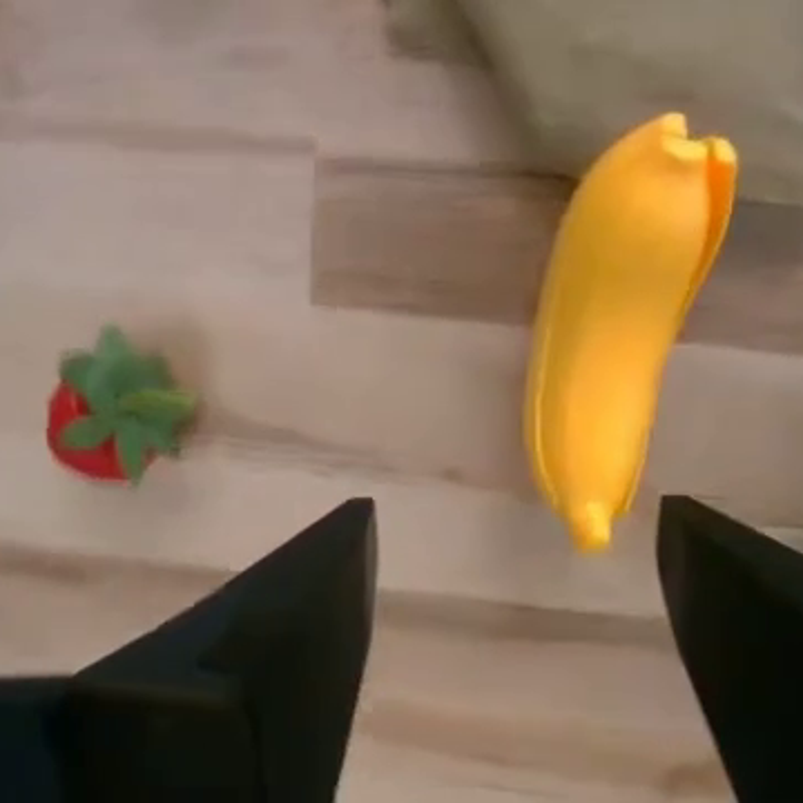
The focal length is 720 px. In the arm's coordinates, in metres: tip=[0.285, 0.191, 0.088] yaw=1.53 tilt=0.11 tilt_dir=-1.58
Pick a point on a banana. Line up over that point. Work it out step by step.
Banana: at (627, 308)
Where the gripper would land: (533, 382)
Error right in the picture ~ 0.020 m
Error up in the picture ~ 0.019 m
Picture right, in the arm's axes = (cos(yaw), sin(yaw)) = (cos(1.53), sin(1.53)) = (0.041, 0.999)
Picture up, in the arm's axes = (-sin(yaw), cos(yaw)) = (-0.999, 0.041)
Move = error right * picture right + error up * picture up = 0.020 * (0.041, 0.999) + 0.019 * (-0.999, 0.041) = (-0.018, 0.021) m
New position = tip + move = (0.285, 0.191) + (-0.018, 0.021) = (0.267, 0.212) m
Length of the move = sqrt((-0.018)**2 + 0.021**2) = 0.028 m
Lined up before the move (within 0.02 m)? 0.028 >= 0.02, so no
